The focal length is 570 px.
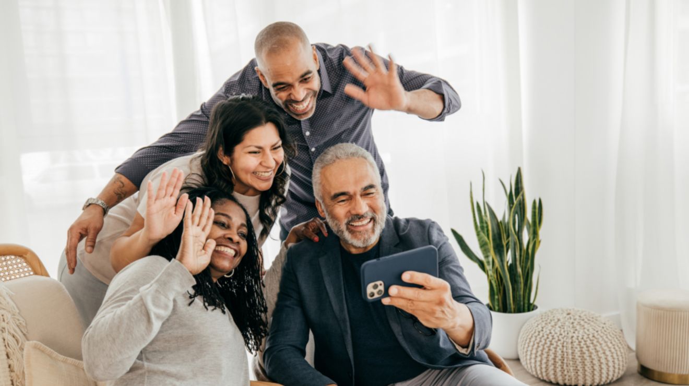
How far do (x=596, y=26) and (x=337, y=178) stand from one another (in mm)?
2570

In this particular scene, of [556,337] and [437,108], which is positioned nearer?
[437,108]

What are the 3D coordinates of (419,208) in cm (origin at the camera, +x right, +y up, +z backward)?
(49, -10, -379)

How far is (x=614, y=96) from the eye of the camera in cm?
377

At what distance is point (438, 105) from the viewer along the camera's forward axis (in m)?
2.24

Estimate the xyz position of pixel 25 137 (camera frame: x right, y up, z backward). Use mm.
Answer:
(-1546, 267, -2783)

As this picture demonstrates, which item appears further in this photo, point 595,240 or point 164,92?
point 595,240

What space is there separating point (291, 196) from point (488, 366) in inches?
43.2

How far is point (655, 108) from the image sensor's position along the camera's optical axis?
11.8 feet

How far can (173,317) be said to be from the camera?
160 cm

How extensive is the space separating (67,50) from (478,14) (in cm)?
246

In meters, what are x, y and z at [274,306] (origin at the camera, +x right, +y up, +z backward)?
(-0.25, -0.41, -2.09)

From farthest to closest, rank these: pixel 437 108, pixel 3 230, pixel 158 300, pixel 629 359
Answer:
pixel 629 359 > pixel 3 230 > pixel 437 108 > pixel 158 300

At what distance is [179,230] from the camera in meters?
1.73

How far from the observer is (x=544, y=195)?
387 cm

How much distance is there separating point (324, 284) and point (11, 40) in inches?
76.3

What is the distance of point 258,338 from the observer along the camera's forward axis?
6.53 ft

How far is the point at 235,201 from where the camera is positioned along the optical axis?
1789mm

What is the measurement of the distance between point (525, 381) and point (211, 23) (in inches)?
104

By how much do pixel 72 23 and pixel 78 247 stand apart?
133 centimetres

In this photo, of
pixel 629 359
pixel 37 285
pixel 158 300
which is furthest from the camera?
pixel 629 359

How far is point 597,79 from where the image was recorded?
3.76 metres
